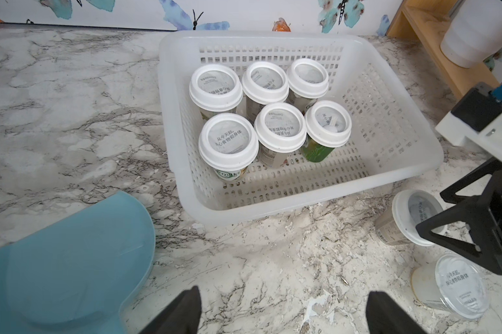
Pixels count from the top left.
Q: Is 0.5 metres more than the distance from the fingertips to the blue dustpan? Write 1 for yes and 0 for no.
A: 1
